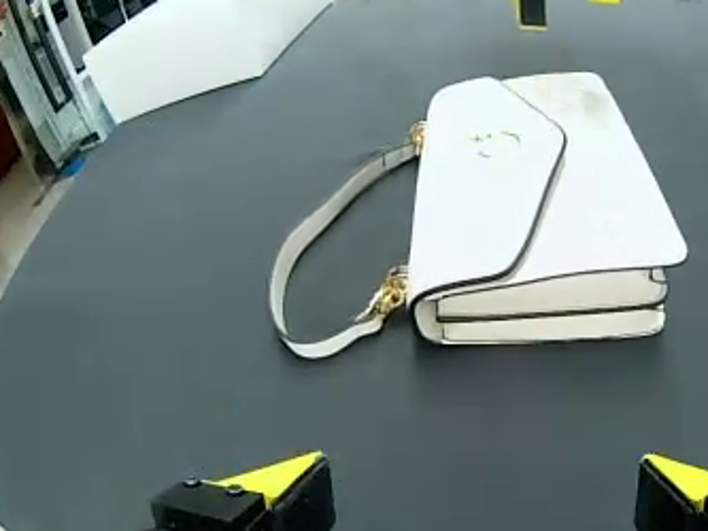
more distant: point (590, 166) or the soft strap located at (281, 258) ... soft strap located at (281, 258)
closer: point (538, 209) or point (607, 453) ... point (607, 453)
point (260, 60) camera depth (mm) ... 590
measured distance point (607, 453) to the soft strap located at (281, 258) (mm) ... 233
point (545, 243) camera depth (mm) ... 200
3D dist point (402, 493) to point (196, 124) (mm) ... 522
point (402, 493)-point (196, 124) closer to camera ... point (402, 493)
